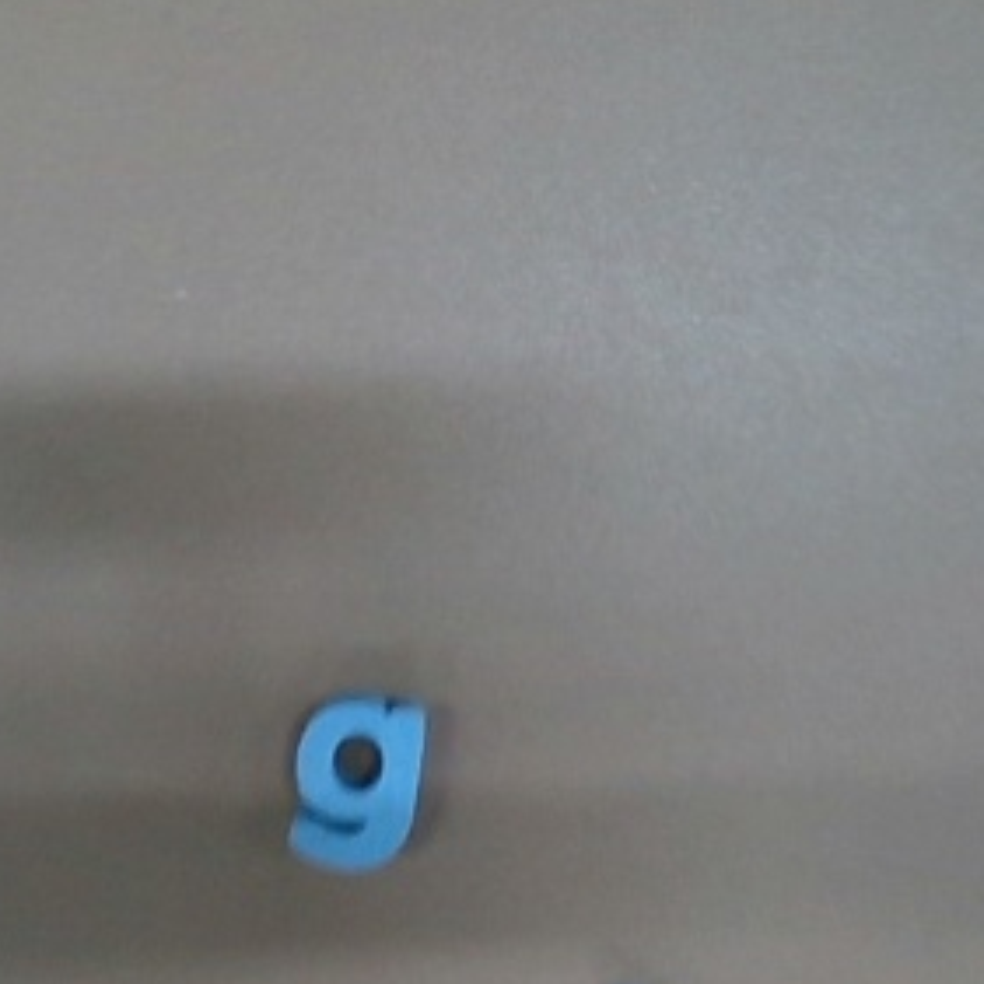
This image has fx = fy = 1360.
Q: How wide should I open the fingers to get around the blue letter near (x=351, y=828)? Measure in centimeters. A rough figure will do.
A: 2cm
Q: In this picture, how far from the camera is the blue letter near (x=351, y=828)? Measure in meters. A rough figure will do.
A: 0.26m
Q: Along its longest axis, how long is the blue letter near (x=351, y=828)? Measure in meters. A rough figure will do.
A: 0.03m
